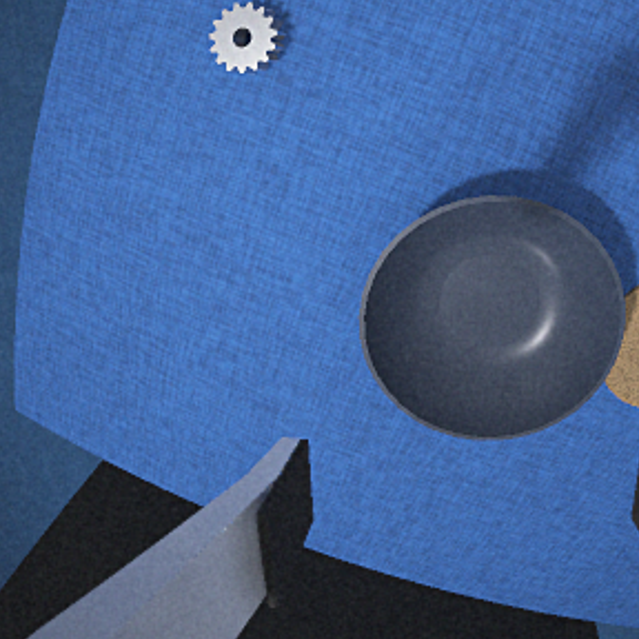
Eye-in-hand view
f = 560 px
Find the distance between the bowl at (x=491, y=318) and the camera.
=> 0.327 m
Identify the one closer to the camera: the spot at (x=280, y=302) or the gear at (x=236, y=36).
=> the gear at (x=236, y=36)
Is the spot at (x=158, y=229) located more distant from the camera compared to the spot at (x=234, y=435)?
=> no
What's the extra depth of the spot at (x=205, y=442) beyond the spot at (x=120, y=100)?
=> 0.093 m
